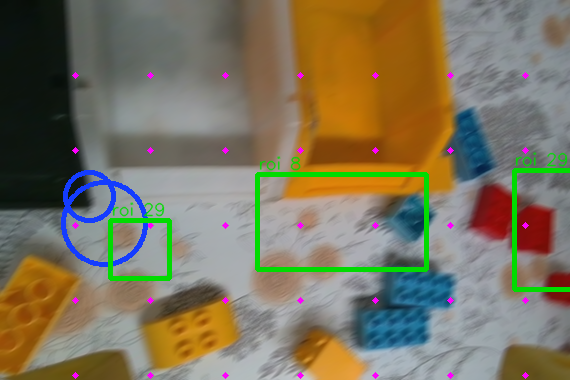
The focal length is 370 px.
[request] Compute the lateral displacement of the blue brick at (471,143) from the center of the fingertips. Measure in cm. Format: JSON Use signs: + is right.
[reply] {"right_cm": 15}
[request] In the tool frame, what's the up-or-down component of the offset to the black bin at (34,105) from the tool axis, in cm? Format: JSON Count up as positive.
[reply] {"up_cm": 4}
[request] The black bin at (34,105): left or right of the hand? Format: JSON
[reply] {"answer": "left"}
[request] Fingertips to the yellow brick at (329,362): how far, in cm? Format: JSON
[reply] {"answer_cm": 19}
